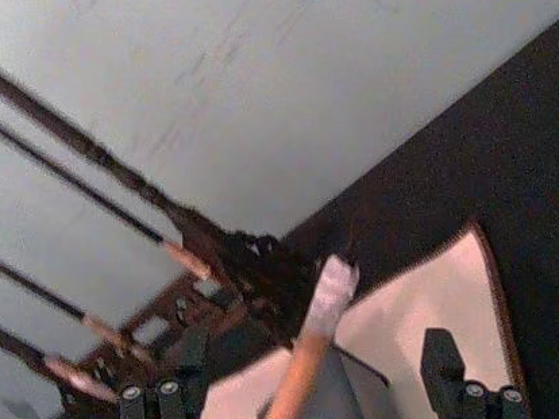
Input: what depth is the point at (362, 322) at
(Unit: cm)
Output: 36.2 cm.
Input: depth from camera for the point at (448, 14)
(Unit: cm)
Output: 39.5 cm.
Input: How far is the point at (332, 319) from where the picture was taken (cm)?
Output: 22.1 cm.
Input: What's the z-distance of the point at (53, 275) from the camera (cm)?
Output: 67.2 cm.
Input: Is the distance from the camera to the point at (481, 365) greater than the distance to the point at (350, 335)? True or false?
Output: False.
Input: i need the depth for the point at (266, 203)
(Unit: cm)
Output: 54.5 cm.
